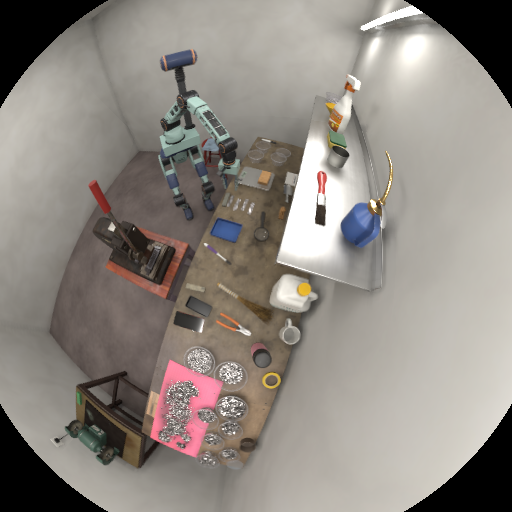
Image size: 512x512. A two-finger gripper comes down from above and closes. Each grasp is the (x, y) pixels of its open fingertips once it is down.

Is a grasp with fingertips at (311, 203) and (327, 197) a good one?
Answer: Yes

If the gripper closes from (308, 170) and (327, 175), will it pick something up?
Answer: No

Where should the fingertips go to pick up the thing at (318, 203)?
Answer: [[312, 194], [328, 199]]

